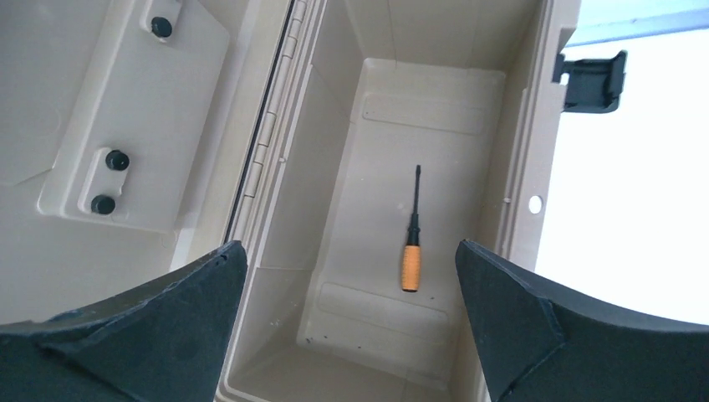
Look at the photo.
- For pixel x=402, y=51 and pixel x=75, y=254, how much farther from the camera is the first, in cm? Format: JSON
- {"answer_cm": 25.3}
- Camera distance of the black latch near x=592, y=79, in cm? Format: JSON
- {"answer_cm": 32.1}
- depth of the bin near x=523, y=160
Give it in cm. Format: JSON
- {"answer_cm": 28.9}
- What's the distance from my viewpoint to pixel x=203, y=361, in cm? Format: JSON
- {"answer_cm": 10.8}
- Which is further into the scene, pixel x=298, y=357 or pixel x=680, y=371? Format: JSON
- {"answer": "pixel x=298, y=357"}
- How far into the scene is pixel x=328, y=230, counting from the camera, in cm? Format: JSON
- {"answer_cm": 47.9}
